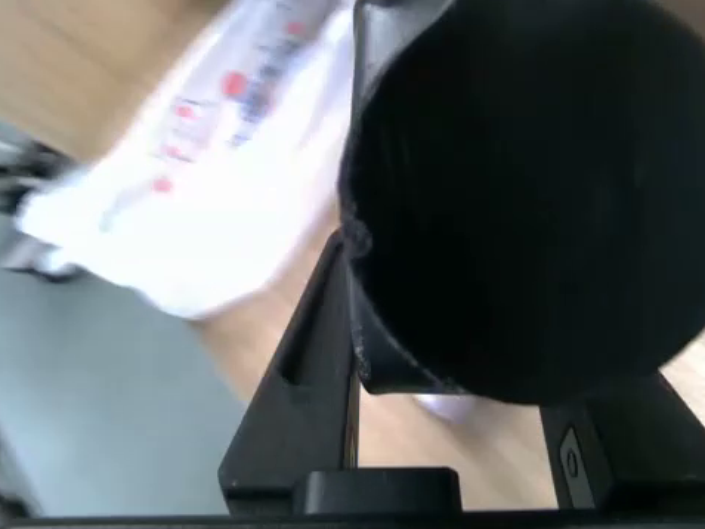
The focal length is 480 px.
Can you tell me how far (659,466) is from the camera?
67 millimetres

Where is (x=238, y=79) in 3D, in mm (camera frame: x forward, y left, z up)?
(471, 107, 177)

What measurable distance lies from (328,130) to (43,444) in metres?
1.613

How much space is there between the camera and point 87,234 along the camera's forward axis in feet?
1.443

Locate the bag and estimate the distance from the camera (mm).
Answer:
(203, 161), 481 mm

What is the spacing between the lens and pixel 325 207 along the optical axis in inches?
16.57

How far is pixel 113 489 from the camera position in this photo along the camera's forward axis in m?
1.339

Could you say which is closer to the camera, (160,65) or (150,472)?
(160,65)

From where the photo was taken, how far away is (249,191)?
14.37 inches

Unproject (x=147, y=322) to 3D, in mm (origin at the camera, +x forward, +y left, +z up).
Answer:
(1545, 627, -180)

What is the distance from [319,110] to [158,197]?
20.8cm

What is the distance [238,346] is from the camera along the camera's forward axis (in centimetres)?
42.6

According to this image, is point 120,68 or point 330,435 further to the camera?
point 120,68

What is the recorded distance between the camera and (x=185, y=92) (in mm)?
459

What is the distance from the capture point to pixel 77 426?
1.503 m

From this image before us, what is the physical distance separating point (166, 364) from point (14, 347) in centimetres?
77.3

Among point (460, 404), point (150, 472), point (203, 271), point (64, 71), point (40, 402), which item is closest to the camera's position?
point (460, 404)

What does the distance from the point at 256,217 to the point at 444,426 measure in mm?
208
